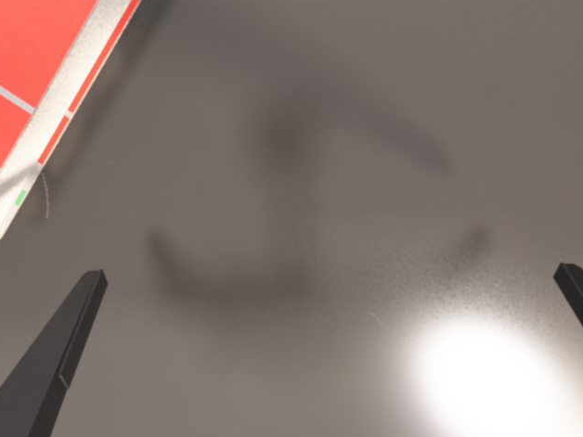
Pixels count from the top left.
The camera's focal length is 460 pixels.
Is it more than 1.9 in from the camera to point 16,173?
A. Yes
B. No
-> A
Find the depth of point 475,101.
A. 4.3 in
B. 20.0 in
C. 9.3 in
-> A
What's the depth of point 169,2 in this frame?
A. 4.1 in
B. 2.9 in
-> A
